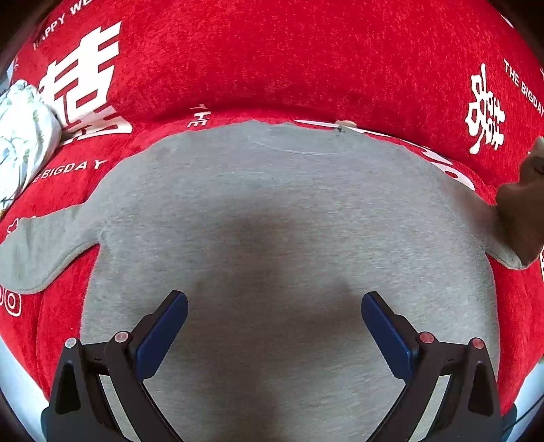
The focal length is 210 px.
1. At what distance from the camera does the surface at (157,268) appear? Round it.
14 centimetres
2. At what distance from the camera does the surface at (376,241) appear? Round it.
16 centimetres
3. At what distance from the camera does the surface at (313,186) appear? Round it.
20 centimetres
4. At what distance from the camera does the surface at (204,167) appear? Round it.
20 centimetres
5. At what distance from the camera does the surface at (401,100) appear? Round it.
24 centimetres
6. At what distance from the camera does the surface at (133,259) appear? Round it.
14 centimetres
